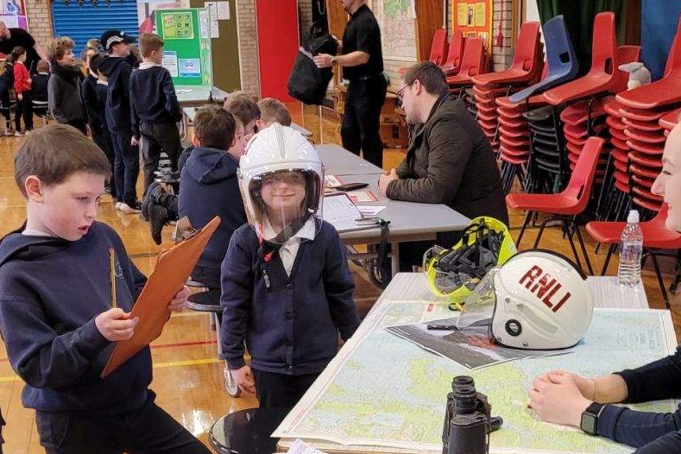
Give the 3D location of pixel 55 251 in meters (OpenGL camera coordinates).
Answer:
(-0.72, -0.06, -2.15)

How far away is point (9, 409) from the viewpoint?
3961 mm

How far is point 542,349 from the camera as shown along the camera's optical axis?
2.19 metres

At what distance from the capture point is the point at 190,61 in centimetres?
1017

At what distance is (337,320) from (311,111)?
12666 millimetres

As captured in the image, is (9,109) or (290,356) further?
(9,109)

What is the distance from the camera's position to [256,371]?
107 inches

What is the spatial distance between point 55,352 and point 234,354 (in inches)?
30.3

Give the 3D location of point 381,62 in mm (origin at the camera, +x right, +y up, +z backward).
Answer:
(336, 1346, -6900)

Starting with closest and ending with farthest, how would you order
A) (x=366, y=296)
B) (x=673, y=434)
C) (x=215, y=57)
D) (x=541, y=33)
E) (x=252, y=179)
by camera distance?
(x=673, y=434) → (x=252, y=179) → (x=366, y=296) → (x=541, y=33) → (x=215, y=57)

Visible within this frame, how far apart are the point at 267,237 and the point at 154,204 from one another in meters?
2.70

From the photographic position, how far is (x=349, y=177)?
5166mm

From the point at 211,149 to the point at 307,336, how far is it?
1791mm

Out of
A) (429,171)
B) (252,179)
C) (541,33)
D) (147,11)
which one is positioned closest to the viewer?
(252,179)

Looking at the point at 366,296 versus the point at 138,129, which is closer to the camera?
the point at 366,296

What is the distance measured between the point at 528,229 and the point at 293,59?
10.8m

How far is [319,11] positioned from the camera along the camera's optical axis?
1593 centimetres

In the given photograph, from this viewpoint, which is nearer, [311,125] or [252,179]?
[252,179]

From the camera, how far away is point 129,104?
7.66m

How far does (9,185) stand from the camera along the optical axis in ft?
30.5

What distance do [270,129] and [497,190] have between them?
1.98m

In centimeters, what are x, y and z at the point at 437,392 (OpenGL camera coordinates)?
(23, -39, -196)

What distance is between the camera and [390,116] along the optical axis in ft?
35.0
